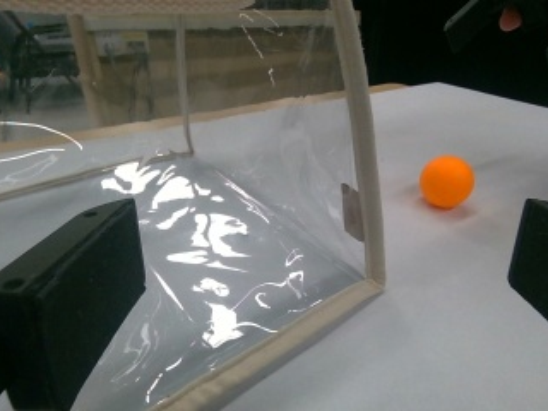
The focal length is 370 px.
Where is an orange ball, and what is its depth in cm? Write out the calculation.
Location: (446, 182)
Opposite edges: (447, 154), (447, 209)
Size in pixels = 209 - 154 = 55 px
Real size ≈ 4.2 cm
Depth = focal length × real size / size in pixels = 370 × 4.2 / 55 = 28.3 cm
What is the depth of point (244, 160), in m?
0.369
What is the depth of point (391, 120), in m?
0.496
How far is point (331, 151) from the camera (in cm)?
22.7
